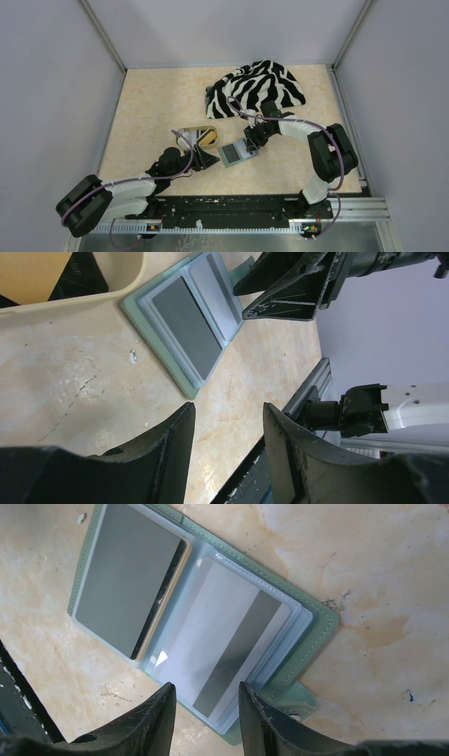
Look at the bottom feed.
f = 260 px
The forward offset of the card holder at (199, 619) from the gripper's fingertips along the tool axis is 3.0 centimetres.
